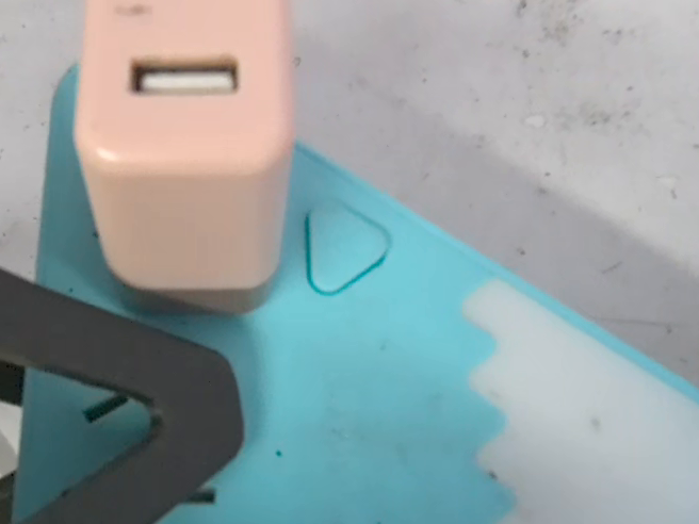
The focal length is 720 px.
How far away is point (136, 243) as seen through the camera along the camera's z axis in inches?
3.68

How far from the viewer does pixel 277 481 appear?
10.5 cm

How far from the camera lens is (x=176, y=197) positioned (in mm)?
85

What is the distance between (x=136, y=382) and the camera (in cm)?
9.9

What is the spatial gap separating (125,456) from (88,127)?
0.044m

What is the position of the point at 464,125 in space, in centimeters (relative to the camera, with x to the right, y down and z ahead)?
(2.8, -3.4, 21.3)

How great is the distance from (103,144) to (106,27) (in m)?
0.015

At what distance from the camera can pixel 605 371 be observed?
11.5 cm

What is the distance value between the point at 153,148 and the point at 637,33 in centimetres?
17.1

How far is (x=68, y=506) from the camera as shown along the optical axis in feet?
0.284

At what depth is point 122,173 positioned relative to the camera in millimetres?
80

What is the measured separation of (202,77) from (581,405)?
0.069 metres

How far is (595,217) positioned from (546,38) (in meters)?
0.050

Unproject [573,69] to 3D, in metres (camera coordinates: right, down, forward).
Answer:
(0.055, -0.046, 0.216)

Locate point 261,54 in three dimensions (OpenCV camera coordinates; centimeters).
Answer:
(-1.1, -2.2, 8.6)

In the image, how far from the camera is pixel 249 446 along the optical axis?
0.108 meters

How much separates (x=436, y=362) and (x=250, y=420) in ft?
0.095

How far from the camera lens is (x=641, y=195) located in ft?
0.665
